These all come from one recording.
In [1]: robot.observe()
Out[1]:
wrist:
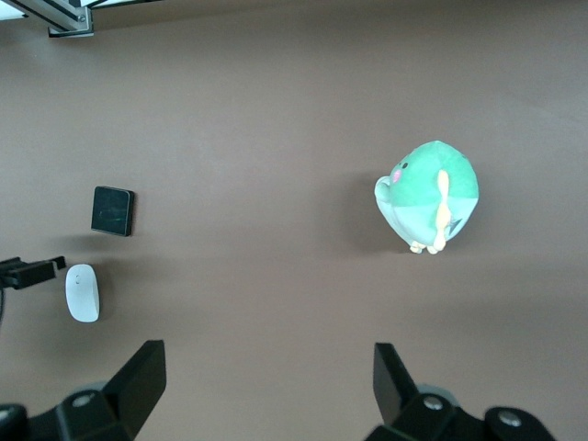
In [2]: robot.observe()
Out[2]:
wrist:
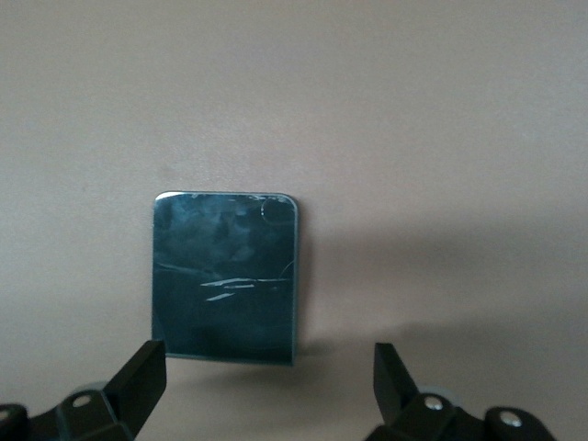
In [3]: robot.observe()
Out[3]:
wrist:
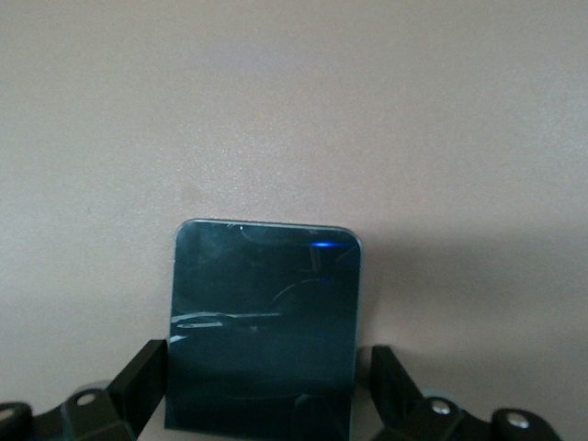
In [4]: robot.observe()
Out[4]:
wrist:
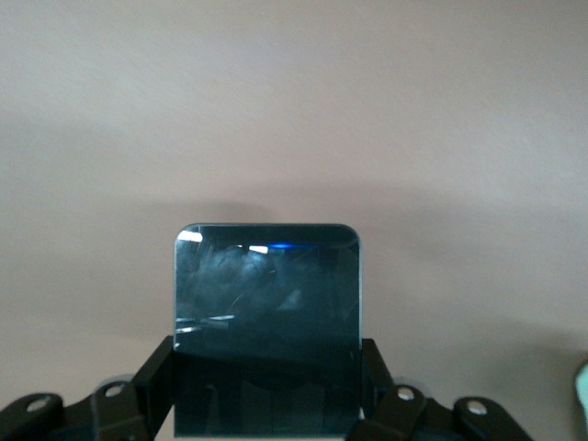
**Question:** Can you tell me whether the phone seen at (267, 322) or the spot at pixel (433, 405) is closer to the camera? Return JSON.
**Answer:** {"answer": "spot at pixel (433, 405)"}

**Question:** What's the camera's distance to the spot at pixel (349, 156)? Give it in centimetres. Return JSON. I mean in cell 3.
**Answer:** {"answer_cm": 15.0}

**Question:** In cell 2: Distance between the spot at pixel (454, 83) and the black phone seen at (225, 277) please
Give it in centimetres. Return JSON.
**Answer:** {"answer_cm": 15.1}

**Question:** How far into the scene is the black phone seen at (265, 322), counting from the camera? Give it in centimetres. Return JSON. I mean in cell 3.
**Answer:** {"answer_cm": 13.7}

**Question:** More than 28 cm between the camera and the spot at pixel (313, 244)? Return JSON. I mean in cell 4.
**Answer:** {"answer": false}

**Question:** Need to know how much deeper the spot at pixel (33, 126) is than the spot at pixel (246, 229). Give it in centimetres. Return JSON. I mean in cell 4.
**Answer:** {"answer_cm": 6.2}

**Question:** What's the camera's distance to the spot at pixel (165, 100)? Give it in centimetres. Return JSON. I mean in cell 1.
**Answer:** {"answer_cm": 63.7}

